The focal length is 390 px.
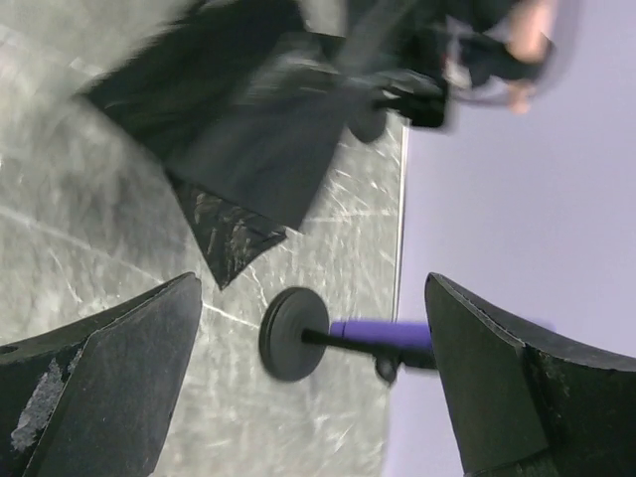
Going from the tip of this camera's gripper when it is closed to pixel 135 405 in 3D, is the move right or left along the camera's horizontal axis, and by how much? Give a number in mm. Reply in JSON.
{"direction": "left", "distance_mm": 44}

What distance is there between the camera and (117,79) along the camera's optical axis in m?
0.193

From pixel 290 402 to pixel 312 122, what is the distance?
1.211 feet

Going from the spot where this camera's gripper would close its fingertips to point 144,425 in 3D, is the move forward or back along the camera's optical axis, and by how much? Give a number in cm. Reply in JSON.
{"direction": "back", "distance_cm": 4.4}

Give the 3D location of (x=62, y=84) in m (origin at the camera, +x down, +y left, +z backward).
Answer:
(-0.111, 0.193, -0.284)

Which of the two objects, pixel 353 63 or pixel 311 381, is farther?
pixel 311 381

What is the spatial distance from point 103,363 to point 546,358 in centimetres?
9.2

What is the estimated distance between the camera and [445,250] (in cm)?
70.0

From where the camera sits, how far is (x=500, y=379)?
0.283 ft

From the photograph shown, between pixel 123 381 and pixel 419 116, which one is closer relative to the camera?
pixel 123 381

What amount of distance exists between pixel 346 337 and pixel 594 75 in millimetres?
534

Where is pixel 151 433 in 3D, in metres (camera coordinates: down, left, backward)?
(0.056, 0.049, -0.110)

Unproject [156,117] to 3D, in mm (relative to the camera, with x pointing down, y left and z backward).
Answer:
(-60, 86, -197)

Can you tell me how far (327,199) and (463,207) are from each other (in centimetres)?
28.3

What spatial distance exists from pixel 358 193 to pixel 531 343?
526 mm

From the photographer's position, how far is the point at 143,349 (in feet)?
0.344

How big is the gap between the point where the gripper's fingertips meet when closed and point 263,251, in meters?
0.302

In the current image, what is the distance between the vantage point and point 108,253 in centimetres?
31.1

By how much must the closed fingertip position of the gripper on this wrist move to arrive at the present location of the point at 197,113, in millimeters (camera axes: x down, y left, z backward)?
(-82, 61, -52)

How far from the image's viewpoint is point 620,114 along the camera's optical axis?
55.1cm

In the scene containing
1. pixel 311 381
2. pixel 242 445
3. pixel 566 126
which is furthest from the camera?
pixel 566 126

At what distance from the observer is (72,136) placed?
0.949 ft

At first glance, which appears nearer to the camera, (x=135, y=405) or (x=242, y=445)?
(x=135, y=405)

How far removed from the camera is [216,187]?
223mm

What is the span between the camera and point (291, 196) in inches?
10.47

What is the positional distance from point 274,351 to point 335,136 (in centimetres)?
27.2

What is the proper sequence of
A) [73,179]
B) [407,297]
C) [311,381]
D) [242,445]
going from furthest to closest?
[407,297], [311,381], [242,445], [73,179]
